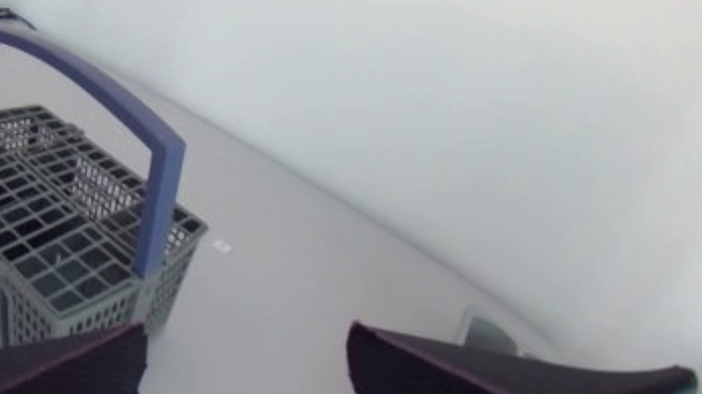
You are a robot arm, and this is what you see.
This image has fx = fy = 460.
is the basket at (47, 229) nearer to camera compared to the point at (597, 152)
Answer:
Yes.
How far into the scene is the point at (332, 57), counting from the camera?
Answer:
69.2 cm.
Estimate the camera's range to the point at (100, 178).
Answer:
31.7 cm.
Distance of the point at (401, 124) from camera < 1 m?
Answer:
Yes.
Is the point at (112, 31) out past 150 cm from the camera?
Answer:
No.
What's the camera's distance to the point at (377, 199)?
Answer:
75.1 cm.
